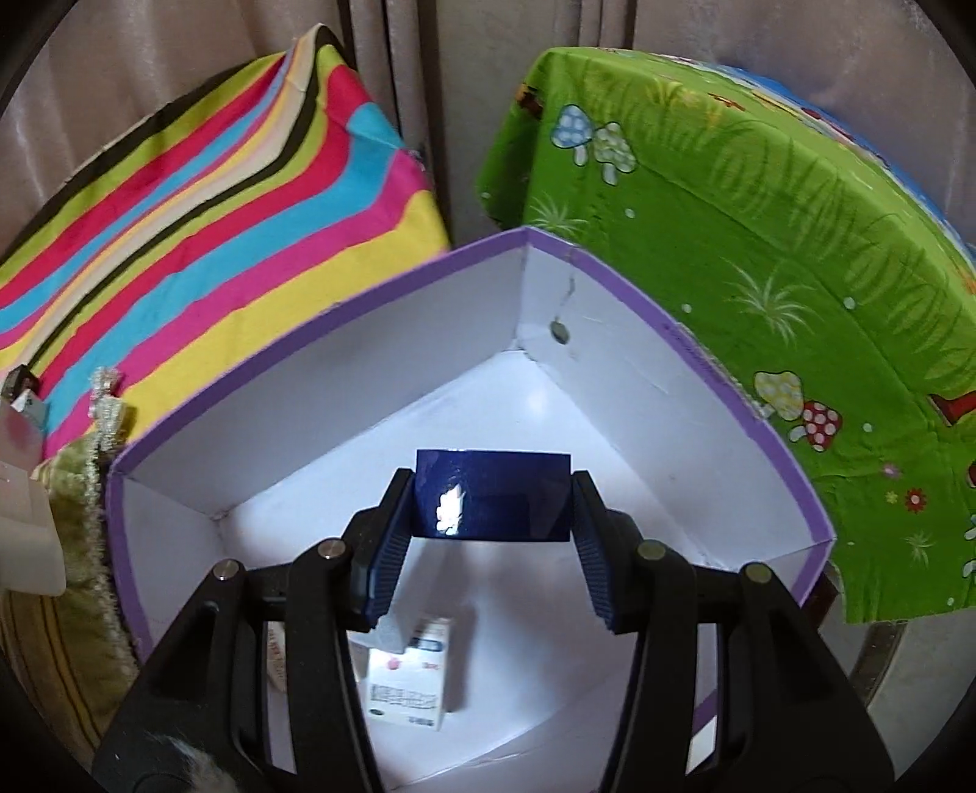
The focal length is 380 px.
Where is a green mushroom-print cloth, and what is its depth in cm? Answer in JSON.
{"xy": [762, 213], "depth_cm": 21.7}
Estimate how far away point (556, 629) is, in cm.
19.2
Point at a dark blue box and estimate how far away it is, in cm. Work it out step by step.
Pixel: (493, 496)
Opposite edges: (413, 493), (571, 498)
Span in pixels = sqrt((571 - 413)^2 + (498 - 493)^2) = 158 px
Physical span: about 4.7 cm
Depth = focal length * physical span / span in pixels = 380 * 4.7 / 158 = 11.3 cm
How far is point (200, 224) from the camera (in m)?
0.266
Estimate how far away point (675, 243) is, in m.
0.308
